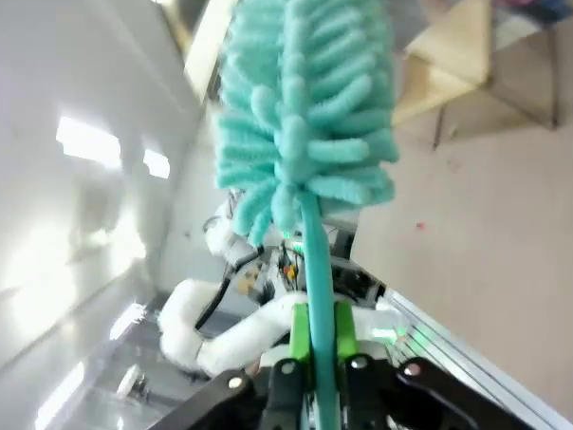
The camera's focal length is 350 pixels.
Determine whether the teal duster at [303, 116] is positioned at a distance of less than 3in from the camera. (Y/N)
N
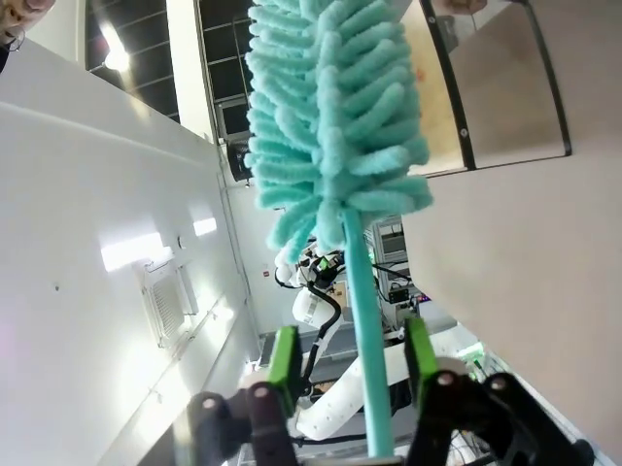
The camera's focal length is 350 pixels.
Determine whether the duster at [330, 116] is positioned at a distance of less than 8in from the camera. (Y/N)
Y
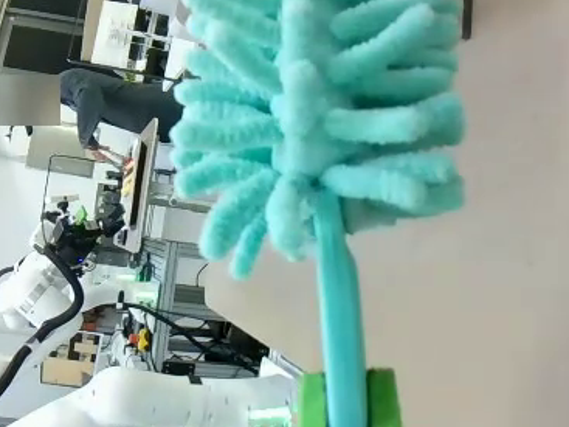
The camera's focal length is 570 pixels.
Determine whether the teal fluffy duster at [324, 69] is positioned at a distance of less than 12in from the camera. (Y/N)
Y
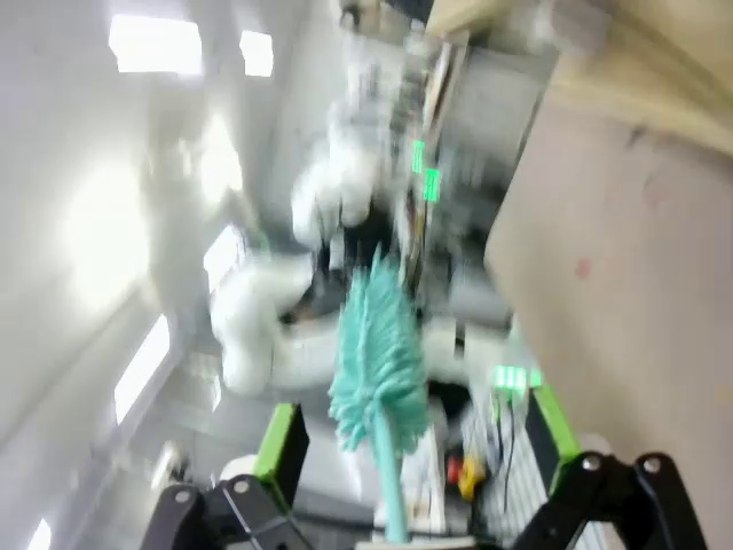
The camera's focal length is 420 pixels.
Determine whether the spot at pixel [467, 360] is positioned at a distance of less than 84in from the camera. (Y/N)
Y
